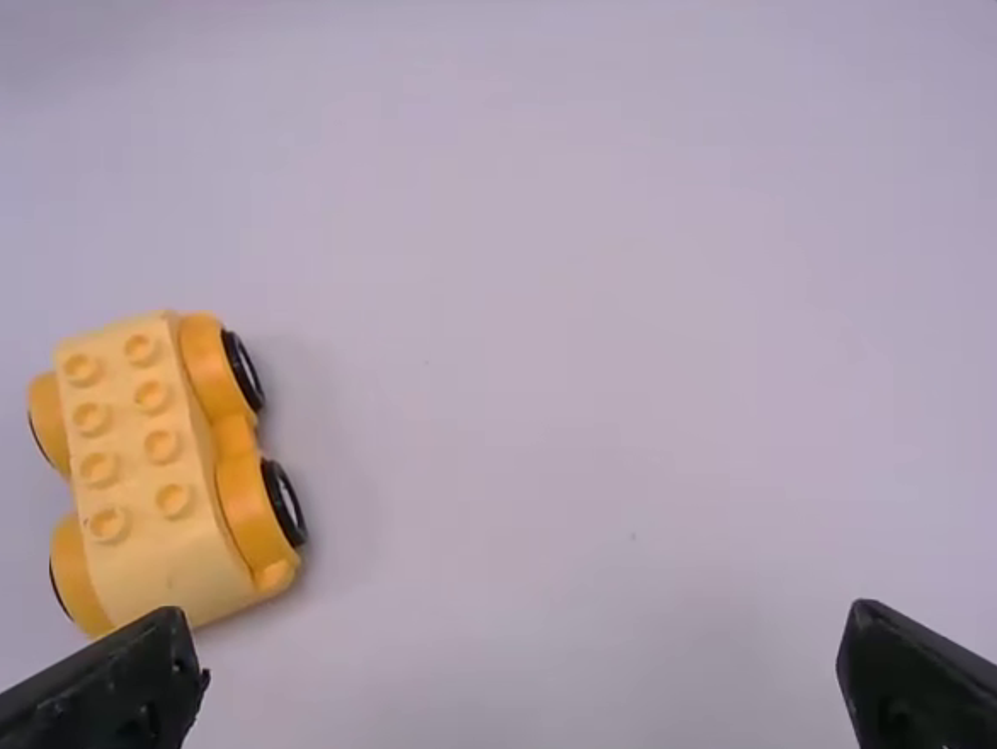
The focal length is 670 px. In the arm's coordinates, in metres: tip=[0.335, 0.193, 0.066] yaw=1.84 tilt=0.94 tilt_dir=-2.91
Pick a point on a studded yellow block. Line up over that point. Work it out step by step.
Studded yellow block: at (150, 417)
Going straight down, the gripper lands at: (502, 697)
Gap right in the image ≈ -0.095 m
Gap up in the image ≈ 0.065 m
Image right, in the arm's axes = (cos(yaw), sin(yaw)) = (cos(1.84), sin(1.84)) = (-0.266, 0.964)
Image up, in the arm's axes = (-sin(yaw), cos(yaw)) = (-0.964, -0.266)
Move = gap right × image right + gap up × image up = -0.095 × (-0.266, 0.964) + 0.065 × (-0.964, -0.266) = (-0.037, -0.109) m
New position = tip + move = (0.335, 0.193) + (-0.037, -0.109) = (0.298, 0.084) m
Length of the move = √((-0.037)² + (-0.109)²) = 0.115 m
Lined up before moving (within 0.02 m)? 0.115 ≥ 0.02, so no
